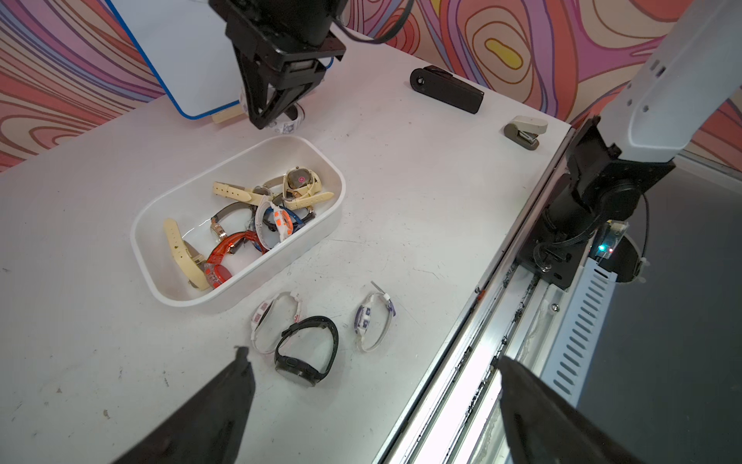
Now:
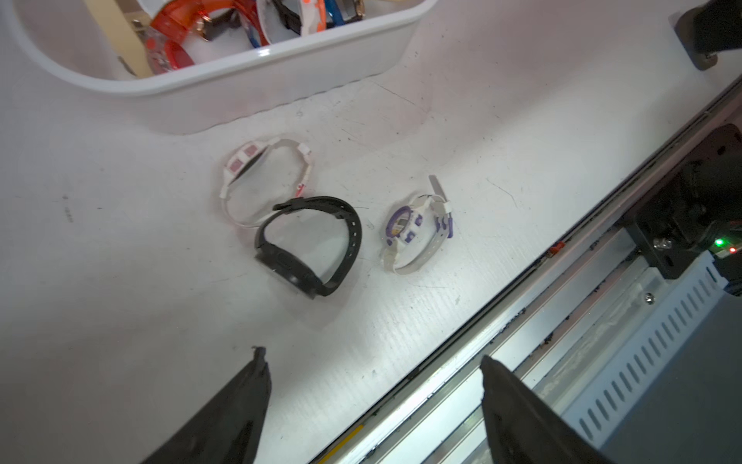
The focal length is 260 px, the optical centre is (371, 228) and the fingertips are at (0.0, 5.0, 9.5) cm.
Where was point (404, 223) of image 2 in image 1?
[361, 316]
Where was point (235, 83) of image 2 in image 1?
[251, 276]
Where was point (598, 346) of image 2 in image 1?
[532, 355]
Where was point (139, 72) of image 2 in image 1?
[201, 286]
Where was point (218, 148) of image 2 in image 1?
[245, 311]
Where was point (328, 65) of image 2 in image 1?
[298, 246]
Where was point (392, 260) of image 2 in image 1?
[361, 343]
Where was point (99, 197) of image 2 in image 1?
[182, 365]
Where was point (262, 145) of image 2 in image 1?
[270, 300]
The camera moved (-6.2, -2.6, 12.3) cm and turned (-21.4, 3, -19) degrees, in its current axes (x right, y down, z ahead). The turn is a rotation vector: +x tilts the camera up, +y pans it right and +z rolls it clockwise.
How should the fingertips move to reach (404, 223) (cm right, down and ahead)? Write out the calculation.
Same point in image 1: (361, 316)
Lens distortion: small
With the camera's turn undone = (361, 316) rotated by (21.4, -3, 19) degrees = (337, 208)
Disparity in x = 337 - 404 = -67 px
Pixels from centre = 337 - 371 = -34 px
Depth = (focal length · move right - pixels from centre · move ahead) / disparity = (260 · (-6.2) - (-34) · 12.3) / (-67) = (-1612 - (-418.2)) / (-67) = -1193.8 / (-67) = 17.8 cm
Right of the camera = (x - centre x) · depth / focal length = (404 - 371) · 17.8 / 260 = 2.3 cm
Down from the camera = (y - centre y) · depth / focal length = (223 - 228) · 17.8 / 260 = -0.3 cm
From the fingertips = (right, down, depth) - fingertips = (2.3, -0.3, 17.8) - (0.0, 5.0, 9.5) = (2.3, -5.3, 8.3) cm
Between the fingers? no
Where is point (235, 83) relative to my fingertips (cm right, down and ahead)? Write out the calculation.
Same point in image 1: (251, 276)
Lens distortion: small, but non-square pixels can throw off triangulation
Depth by eye ≈ 15.3 cm
Right of the camera ≈ -8.1 cm
Down from the camera ≈ -8.0 cm
From the fingertips = (right, down, depth) - fingertips = (-8.1, -8.0, 15.3) - (0.0, 5.0, 9.5) = (-8.1, -13.0, 5.8) cm
Between the fingers? no
